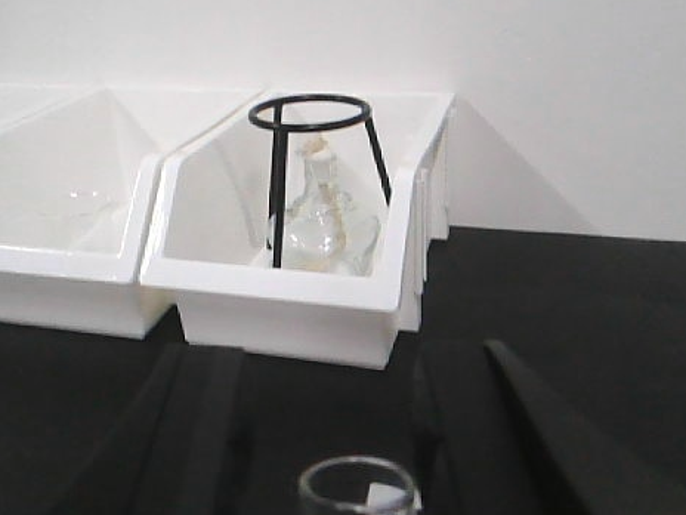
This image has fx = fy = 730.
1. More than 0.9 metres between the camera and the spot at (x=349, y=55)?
no
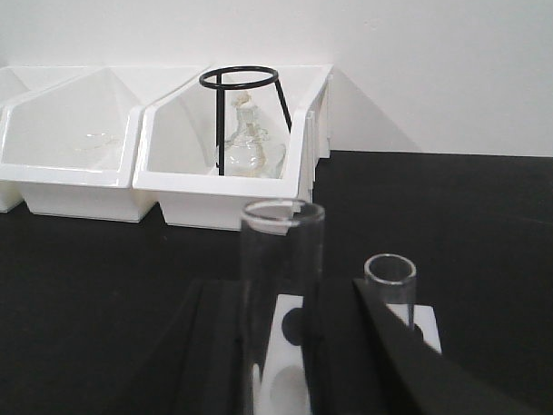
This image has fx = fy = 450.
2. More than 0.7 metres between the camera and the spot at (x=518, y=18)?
no
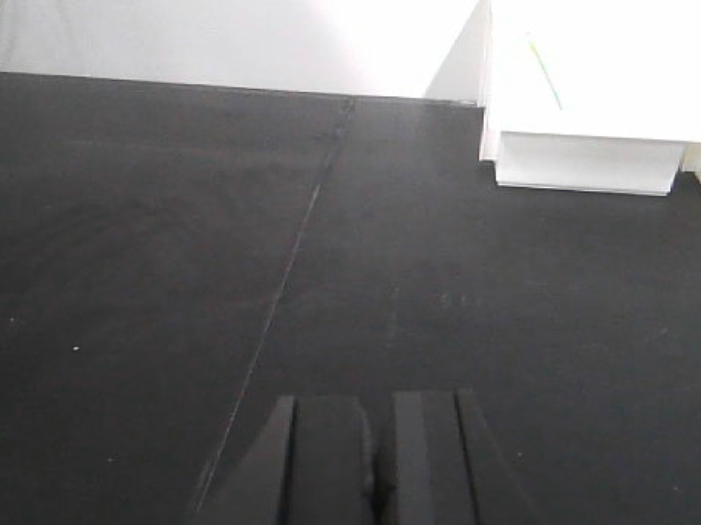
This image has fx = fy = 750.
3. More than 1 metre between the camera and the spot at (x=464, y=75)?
no
